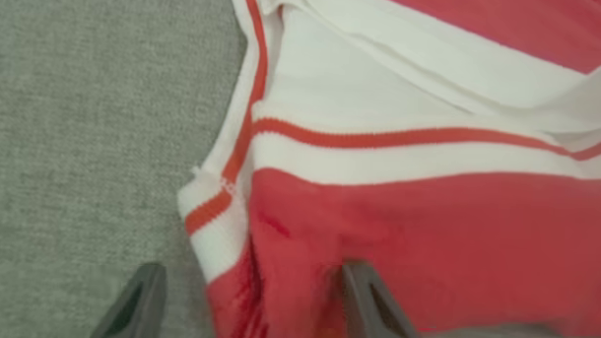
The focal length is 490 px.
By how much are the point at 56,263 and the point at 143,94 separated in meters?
0.05

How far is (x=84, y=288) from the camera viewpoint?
0.306 feet

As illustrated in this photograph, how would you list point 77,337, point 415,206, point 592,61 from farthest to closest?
point 592,61
point 415,206
point 77,337

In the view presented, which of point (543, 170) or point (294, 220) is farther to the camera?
point (543, 170)

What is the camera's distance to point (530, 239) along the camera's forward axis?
0.415 feet

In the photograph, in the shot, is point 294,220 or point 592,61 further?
point 592,61

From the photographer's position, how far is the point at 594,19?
24.8cm

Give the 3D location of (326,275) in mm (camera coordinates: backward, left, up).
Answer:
(-106, -6, -24)

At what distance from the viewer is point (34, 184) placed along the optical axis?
0.338 ft

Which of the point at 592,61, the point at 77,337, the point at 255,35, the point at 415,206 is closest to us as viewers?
the point at 77,337

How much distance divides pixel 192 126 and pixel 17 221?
51mm

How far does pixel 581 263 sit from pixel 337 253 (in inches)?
2.71

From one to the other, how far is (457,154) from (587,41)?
0.460ft

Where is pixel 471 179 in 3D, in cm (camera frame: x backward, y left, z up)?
(-12.5, -4.2, -0.3)

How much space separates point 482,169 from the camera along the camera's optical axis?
5.03 inches

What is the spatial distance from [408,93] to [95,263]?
0.10 meters

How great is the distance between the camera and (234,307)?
3.74 inches

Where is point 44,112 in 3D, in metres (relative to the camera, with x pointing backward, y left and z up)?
(-0.116, 0.064, 0.014)

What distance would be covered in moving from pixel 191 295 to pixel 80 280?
0.02 metres

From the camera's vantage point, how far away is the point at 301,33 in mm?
155

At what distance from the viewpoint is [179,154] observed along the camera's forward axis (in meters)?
0.12

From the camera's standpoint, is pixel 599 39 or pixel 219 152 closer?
pixel 219 152

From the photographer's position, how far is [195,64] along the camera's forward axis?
144 mm
